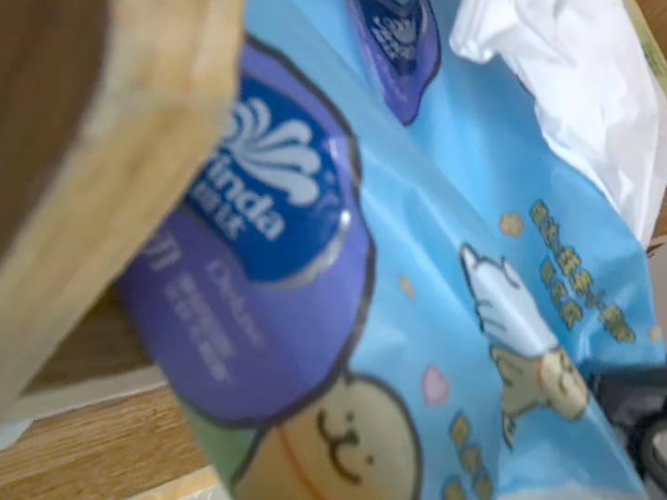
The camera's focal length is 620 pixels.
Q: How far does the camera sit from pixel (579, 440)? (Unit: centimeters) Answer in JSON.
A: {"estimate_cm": 9.9}
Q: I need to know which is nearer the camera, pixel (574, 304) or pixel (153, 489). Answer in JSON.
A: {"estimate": "pixel (574, 304)"}
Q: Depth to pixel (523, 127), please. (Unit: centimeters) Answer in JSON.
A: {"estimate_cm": 11.5}
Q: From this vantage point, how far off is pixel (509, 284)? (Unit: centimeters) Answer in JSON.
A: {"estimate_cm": 9.3}
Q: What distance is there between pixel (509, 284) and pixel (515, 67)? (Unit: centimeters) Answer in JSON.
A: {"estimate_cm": 3.9}
